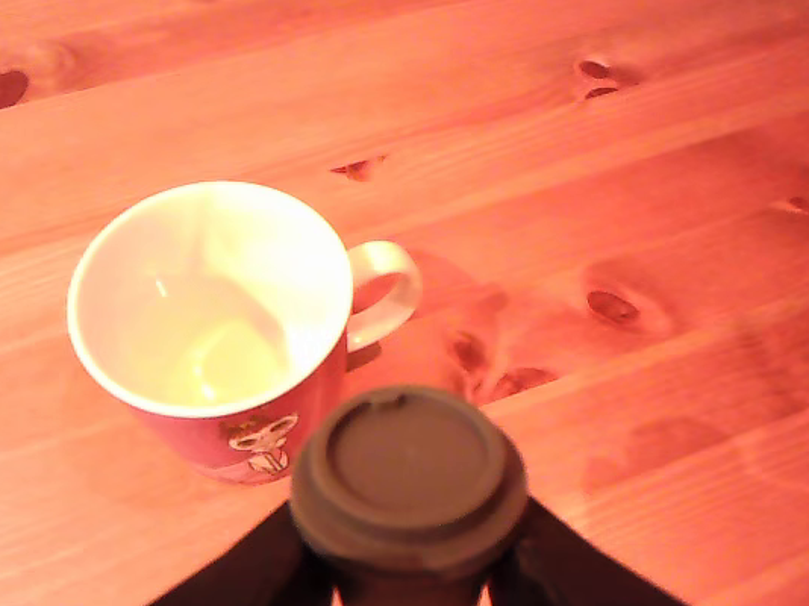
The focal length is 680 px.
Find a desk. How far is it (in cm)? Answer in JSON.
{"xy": [647, 165], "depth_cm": 33.8}
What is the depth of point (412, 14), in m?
0.39
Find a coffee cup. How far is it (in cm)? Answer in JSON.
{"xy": [215, 308], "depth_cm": 26.5}
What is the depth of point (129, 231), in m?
0.21
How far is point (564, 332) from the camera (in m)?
0.29
